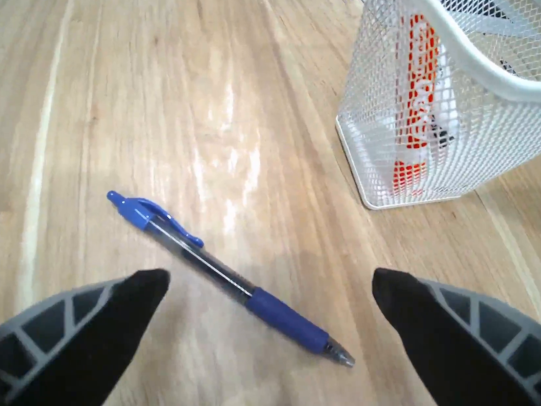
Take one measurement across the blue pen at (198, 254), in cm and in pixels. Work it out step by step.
Physical span ~ 14.2 cm
Opposite edges: (113, 191), (351, 366)
Span in the image = sqrt((351 - 113)**2 + (366 - 191)**2) = 295 px
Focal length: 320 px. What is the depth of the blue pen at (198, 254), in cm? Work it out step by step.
Distance = focal length * physical span / span in the image = 320 * 14.2 / 295 = 15.4 cm
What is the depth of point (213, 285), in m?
0.150
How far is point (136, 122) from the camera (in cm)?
18.9
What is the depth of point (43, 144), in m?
0.172
